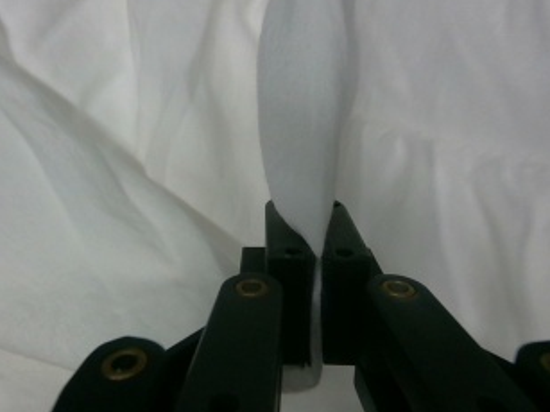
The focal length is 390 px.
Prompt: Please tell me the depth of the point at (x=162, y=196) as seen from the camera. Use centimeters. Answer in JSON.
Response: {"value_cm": 17.1}

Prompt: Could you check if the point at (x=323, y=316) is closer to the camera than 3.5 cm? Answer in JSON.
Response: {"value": false}

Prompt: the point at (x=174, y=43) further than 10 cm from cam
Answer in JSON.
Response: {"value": true}

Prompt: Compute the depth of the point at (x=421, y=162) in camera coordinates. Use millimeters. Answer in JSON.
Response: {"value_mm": 179}

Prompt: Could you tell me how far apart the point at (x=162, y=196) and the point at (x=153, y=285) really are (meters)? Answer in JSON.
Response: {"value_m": 0.040}

